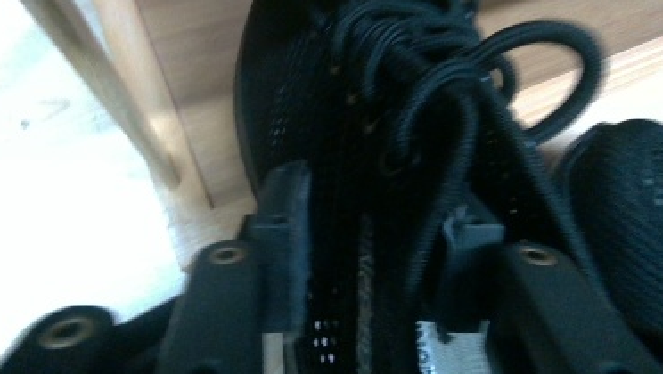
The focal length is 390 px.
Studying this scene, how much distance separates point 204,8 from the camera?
0.212 m

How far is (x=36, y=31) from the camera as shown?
0.658 ft

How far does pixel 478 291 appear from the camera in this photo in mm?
82

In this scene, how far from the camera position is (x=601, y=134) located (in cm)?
16.6

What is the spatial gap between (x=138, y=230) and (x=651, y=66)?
1.007ft

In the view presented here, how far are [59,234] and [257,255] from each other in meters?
0.142

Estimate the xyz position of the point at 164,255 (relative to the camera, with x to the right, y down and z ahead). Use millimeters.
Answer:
(-74, 30, 169)

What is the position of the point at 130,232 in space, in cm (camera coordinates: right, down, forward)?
(-9.0, 2.0, 17.1)

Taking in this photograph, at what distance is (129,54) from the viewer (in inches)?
7.66

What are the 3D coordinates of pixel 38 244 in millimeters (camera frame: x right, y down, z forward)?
(-128, 25, 163)

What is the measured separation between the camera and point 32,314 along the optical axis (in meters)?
0.154

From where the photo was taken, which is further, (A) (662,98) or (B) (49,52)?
(A) (662,98)

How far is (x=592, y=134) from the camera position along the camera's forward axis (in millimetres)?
169

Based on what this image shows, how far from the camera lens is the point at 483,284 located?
81 mm

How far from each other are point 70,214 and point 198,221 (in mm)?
60

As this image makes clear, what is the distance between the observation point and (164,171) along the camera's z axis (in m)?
0.168

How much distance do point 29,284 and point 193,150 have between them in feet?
0.288

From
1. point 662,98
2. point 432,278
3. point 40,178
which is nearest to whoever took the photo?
point 432,278

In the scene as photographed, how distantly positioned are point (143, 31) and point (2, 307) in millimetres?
145

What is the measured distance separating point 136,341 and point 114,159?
14.3 cm

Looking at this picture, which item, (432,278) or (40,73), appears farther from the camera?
(40,73)

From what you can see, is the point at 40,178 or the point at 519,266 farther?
the point at 40,178

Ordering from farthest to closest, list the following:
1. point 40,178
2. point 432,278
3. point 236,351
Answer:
point 40,178 > point 432,278 > point 236,351
